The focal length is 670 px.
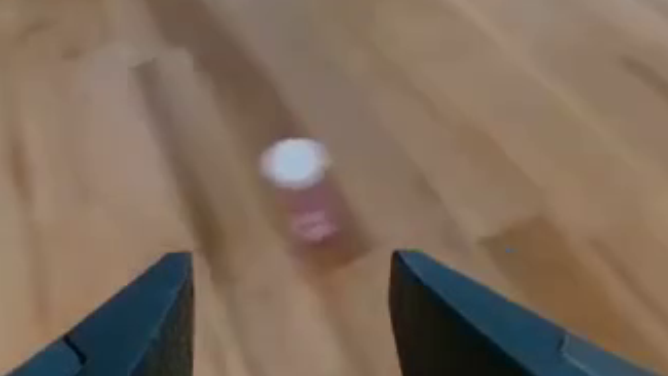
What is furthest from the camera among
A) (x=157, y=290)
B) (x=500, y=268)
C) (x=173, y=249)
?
(x=173, y=249)

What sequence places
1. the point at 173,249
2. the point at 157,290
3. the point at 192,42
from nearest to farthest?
the point at 157,290, the point at 173,249, the point at 192,42

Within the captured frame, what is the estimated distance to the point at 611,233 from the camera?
1.140 feet

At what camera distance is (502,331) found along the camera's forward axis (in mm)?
80

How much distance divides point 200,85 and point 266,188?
0.109 m

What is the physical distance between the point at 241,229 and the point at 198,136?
83mm

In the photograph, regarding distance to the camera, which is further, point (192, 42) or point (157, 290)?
point (192, 42)

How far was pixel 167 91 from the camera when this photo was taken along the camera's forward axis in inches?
17.98

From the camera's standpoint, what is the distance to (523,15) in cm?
45.0

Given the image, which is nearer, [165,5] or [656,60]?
[656,60]

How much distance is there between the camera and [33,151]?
0.439m

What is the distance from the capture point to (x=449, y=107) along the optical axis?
0.411 metres

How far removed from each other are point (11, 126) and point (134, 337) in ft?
1.462

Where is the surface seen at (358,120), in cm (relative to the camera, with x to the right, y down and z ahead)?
(1.3, -4.2, 41.5)

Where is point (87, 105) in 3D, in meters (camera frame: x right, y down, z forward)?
(-0.179, -0.059, 0.459)

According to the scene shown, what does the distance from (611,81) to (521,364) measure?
0.370 metres

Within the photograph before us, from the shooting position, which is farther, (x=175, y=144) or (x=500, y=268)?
(x=175, y=144)

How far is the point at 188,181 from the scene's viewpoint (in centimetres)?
40.3

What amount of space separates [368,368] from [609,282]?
11.9 cm

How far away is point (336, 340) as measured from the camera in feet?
1.081

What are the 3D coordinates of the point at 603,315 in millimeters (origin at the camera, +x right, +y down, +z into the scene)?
(119, 57, 323)

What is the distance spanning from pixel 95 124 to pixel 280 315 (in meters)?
0.206

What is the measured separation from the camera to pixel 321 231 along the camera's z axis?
1.174ft
